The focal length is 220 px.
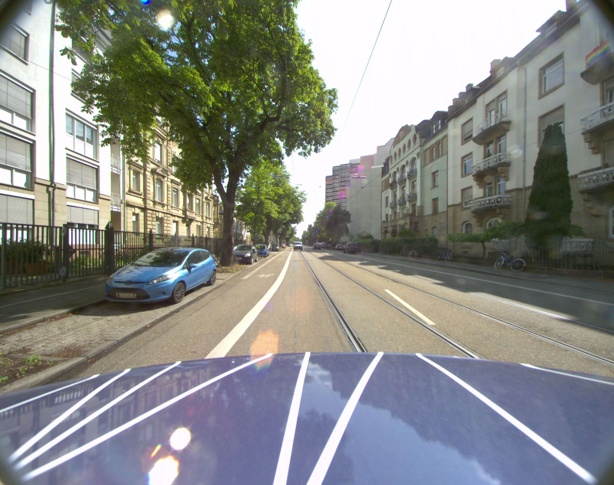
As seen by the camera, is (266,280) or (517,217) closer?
(266,280)

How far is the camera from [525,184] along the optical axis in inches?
666

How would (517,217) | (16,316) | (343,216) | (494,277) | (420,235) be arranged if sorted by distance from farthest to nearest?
(343,216), (420,235), (517,217), (494,277), (16,316)

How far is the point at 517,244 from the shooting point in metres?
17.2

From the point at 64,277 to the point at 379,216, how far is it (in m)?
50.9

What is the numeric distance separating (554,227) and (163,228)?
2975 cm

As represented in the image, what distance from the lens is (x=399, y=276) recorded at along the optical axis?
10.4 meters

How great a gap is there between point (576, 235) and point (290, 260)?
60.0 ft

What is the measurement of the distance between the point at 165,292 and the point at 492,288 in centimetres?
1091

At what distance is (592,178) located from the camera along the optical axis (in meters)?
12.1

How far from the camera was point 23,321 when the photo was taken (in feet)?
14.4

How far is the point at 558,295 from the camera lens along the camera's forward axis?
23.3ft

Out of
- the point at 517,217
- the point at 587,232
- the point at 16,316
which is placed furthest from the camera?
the point at 517,217

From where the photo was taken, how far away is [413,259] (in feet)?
67.1

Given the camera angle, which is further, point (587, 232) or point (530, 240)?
point (587, 232)

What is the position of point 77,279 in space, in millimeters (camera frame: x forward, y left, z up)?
(8057, 8620, -1277)

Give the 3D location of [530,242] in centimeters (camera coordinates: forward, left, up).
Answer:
(1135, -1171, 15)

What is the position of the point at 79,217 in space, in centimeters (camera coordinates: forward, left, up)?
(1396, 1483, 179)

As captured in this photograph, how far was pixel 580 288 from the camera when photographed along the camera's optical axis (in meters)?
8.24

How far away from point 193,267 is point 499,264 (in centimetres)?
1563

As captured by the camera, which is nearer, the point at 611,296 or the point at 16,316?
the point at 16,316

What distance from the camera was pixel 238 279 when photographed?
10.6m

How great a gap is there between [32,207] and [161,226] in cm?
1104
